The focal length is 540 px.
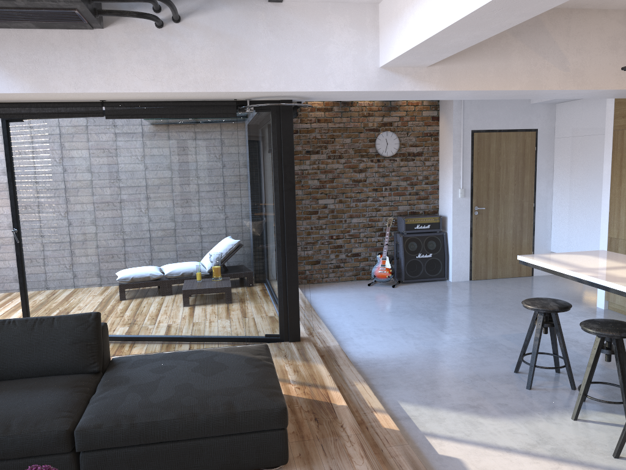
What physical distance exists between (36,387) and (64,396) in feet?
0.79

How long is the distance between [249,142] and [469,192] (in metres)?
4.12

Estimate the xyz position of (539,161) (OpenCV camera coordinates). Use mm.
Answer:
(3239, -1173, 7753)

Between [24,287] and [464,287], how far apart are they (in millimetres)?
5302

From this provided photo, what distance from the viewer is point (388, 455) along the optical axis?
304 centimetres

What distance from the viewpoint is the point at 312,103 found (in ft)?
24.7

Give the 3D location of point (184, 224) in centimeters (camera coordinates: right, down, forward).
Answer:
(-112, -16, 471)

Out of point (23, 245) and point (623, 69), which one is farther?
point (23, 245)

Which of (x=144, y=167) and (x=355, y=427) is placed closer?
(x=355, y=427)

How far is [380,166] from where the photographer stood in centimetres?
782

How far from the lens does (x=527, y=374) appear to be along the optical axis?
14.4 ft

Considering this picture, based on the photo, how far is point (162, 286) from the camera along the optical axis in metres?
4.82

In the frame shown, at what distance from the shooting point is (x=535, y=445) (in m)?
3.29

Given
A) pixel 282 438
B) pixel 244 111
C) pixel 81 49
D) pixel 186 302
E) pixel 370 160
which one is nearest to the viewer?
pixel 282 438

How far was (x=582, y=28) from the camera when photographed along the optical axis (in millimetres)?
4262

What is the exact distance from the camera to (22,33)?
356cm

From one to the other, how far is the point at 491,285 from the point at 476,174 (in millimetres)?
1565

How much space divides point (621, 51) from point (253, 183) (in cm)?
316

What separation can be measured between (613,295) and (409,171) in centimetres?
315

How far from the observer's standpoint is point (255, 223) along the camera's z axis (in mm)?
4643

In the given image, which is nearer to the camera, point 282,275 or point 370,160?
point 282,275

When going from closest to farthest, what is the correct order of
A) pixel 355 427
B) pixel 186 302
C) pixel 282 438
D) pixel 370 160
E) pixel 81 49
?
1. pixel 282 438
2. pixel 355 427
3. pixel 81 49
4. pixel 186 302
5. pixel 370 160

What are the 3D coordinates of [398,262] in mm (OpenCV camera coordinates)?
(1233, 282, 7840)
